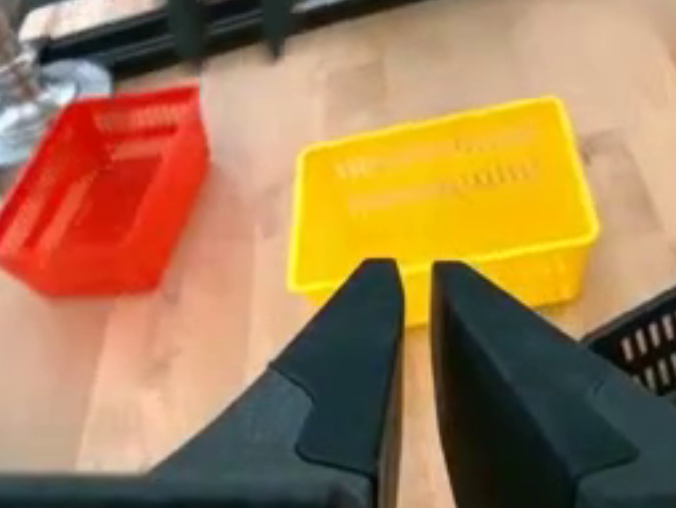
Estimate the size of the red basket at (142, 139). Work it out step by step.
Physical span ≈ 16.2 cm
Edge pixels: (50, 295), (171, 88)
Span in the image = √((171 − 50)² + (295 − 88)²) = 240 px
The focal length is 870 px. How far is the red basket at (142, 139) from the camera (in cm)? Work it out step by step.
Depth = focal length × physical span / span in the image = 870 × 16.2 / 240 = 58.7 cm
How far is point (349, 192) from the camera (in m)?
0.52
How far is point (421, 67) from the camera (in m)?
0.63
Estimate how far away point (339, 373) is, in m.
0.07
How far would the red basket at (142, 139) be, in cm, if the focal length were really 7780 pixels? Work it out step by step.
Depth = focal length × physical span / span in the image = 7780 × 16.2 / 240 = 525.1 cm
